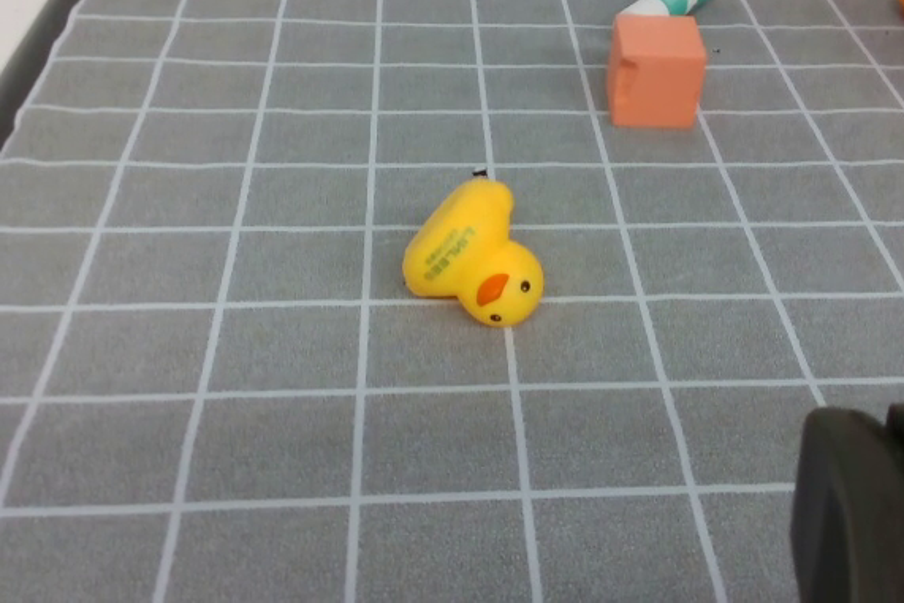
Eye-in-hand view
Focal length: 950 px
- Set the gripper width for the duck: how wide is it (cm)? Number only.
= 4.6
